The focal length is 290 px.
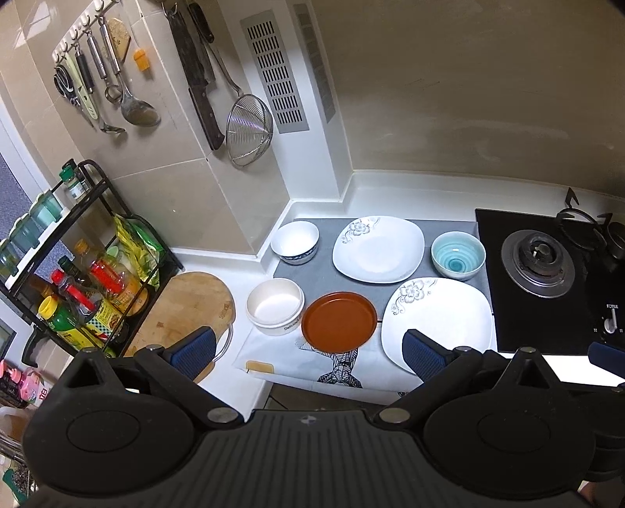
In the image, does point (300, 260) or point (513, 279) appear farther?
point (300, 260)

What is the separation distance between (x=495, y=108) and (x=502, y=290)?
0.441m

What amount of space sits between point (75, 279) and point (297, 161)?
2.166 ft

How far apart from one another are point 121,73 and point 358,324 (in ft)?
2.177

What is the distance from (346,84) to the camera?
64.1 centimetres

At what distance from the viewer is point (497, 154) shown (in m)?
0.626

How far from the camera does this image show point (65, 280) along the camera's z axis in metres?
0.527

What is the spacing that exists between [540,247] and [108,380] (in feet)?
2.383

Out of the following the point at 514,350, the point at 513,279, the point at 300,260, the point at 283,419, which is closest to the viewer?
the point at 283,419

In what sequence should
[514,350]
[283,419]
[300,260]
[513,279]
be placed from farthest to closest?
[300,260] → [513,279] → [514,350] → [283,419]

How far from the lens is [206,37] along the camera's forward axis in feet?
1.313

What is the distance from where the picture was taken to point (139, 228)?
0.699 m

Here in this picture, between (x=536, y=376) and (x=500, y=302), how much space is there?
527 mm

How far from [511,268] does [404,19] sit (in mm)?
607

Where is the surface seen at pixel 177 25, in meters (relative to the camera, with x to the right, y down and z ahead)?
(-0.219, -0.397, 0.336)

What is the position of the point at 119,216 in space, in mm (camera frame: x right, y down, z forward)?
(-524, -122, 687)

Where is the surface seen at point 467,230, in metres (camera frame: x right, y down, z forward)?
(0.390, -0.074, 0.640)

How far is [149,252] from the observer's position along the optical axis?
71.6 centimetres

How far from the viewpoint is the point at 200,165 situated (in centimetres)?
51.5

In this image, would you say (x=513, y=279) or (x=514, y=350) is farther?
(x=513, y=279)

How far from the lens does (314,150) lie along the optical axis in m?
0.672

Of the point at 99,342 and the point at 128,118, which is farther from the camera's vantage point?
the point at 99,342

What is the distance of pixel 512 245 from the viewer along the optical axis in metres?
0.570
